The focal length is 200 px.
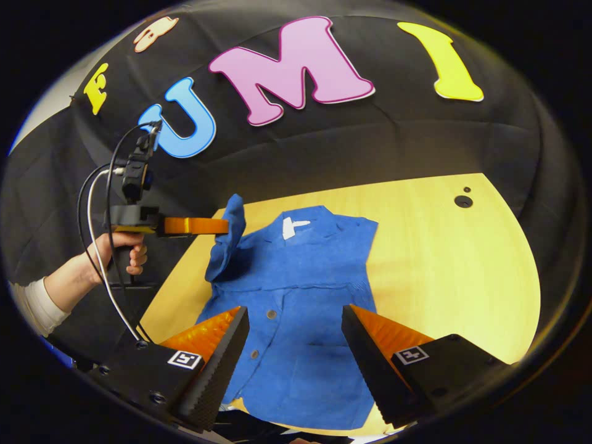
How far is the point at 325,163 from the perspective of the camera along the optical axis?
0.572 meters

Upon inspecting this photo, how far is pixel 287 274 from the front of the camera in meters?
0.444

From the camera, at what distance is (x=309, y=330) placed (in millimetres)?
306

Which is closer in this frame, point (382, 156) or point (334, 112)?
point (334, 112)

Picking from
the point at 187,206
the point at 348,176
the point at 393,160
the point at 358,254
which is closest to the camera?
the point at 358,254

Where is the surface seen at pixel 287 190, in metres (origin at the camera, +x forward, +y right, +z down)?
(0.724, -0.032, -0.131)

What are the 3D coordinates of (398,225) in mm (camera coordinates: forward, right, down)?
(430, 245, 8)

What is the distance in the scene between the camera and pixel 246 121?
49.2 cm

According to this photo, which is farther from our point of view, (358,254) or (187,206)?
(187,206)

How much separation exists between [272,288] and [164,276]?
0.903 metres

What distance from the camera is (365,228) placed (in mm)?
444

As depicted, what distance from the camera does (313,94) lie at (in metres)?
0.383

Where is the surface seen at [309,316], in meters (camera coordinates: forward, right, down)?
(0.332, 0.026, 0.199)

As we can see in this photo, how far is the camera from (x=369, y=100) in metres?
0.364

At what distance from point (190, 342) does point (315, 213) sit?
1.707ft

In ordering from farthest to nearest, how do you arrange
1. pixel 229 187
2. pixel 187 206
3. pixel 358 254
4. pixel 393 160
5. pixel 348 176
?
pixel 187 206, pixel 229 187, pixel 348 176, pixel 393 160, pixel 358 254

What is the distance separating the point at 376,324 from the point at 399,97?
1.659ft

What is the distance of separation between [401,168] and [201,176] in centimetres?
72.8

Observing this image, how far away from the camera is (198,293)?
512 millimetres

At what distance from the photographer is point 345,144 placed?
49.9cm

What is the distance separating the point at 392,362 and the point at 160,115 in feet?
2.686

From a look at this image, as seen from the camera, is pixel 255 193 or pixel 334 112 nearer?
pixel 334 112

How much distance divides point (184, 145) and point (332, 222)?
1.955 feet
